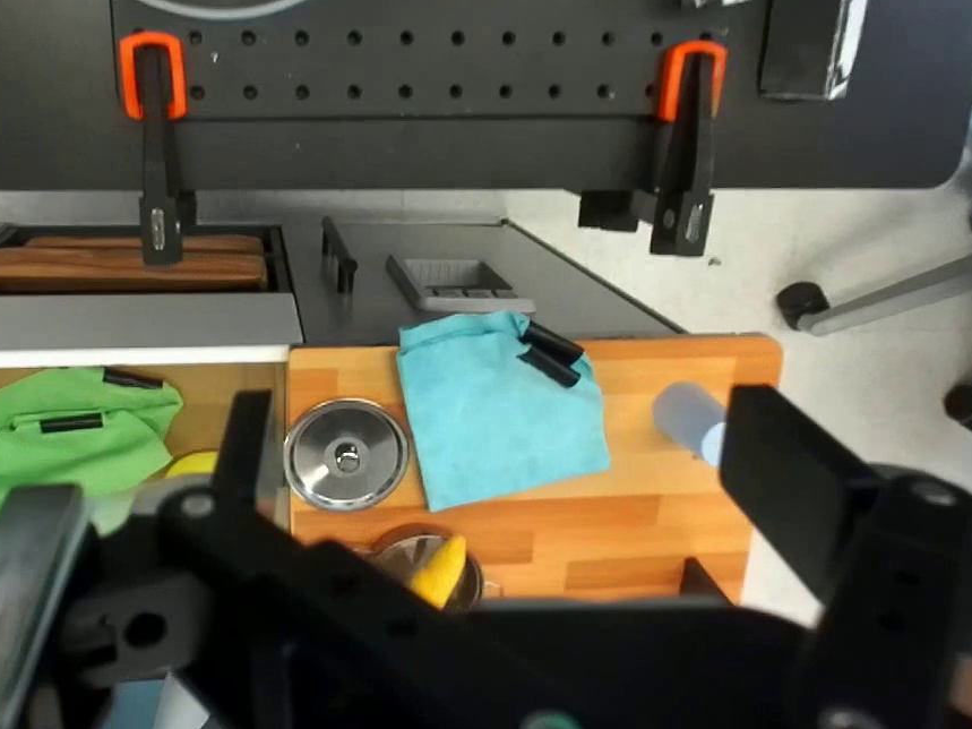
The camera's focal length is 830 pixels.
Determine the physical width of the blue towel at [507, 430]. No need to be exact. Best guess: 6 in.
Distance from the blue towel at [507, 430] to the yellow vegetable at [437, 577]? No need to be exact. 5 in or so.
